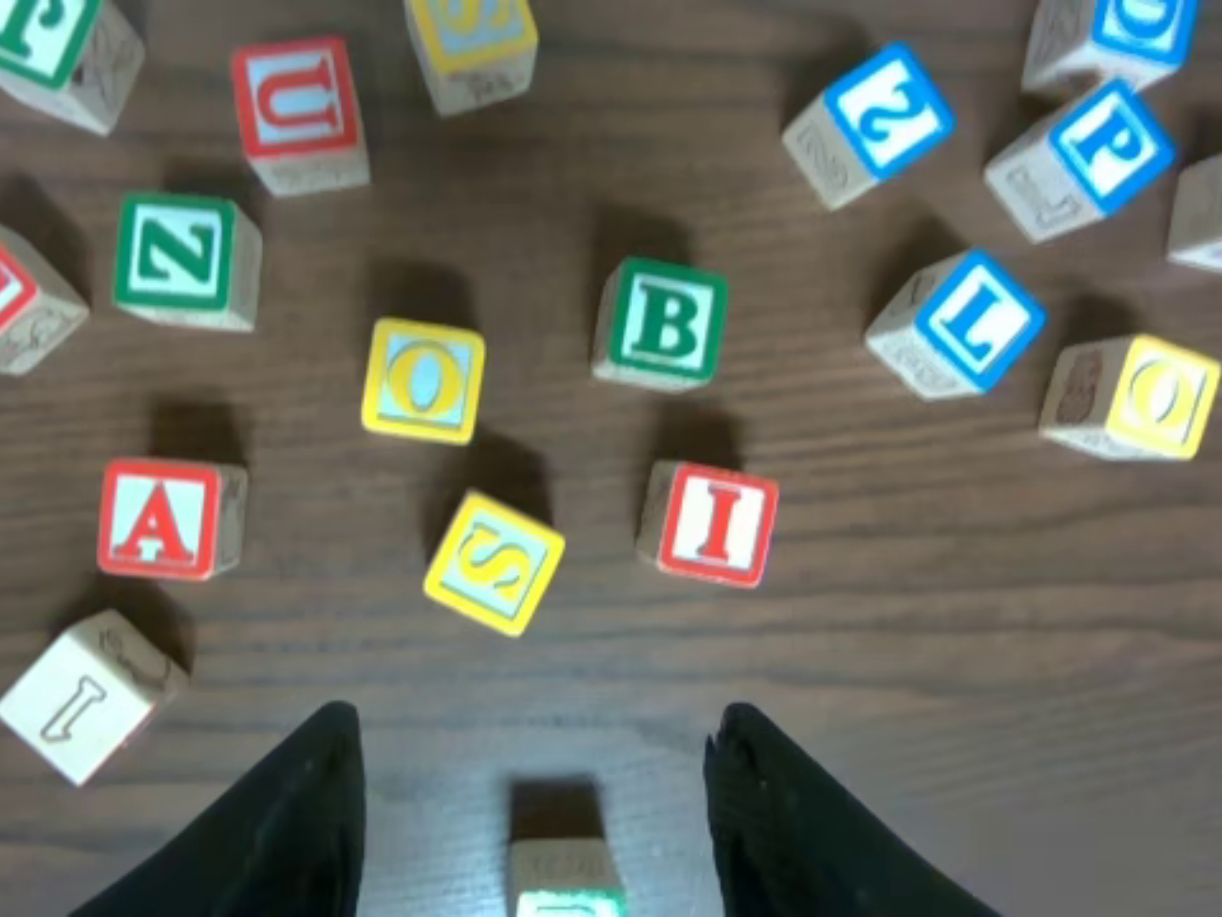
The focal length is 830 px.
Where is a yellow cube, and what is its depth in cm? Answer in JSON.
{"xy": [492, 569], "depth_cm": 22.0}
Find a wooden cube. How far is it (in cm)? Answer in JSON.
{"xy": [103, 678], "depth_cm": 21.1}
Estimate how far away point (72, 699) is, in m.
0.21
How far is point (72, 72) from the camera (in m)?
0.21
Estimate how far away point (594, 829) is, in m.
0.25
